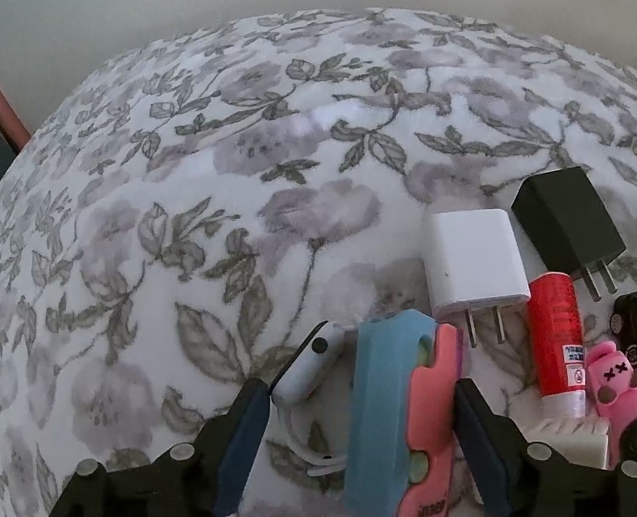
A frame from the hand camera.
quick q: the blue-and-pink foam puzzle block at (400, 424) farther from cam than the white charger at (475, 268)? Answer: No.
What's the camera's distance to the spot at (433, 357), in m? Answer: 0.097
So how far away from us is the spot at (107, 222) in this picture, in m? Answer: 0.223
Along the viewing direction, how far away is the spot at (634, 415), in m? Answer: 0.064
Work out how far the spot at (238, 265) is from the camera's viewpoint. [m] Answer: 0.178
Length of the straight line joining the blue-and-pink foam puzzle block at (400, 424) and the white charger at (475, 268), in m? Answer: 0.070
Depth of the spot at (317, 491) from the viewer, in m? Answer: 0.116
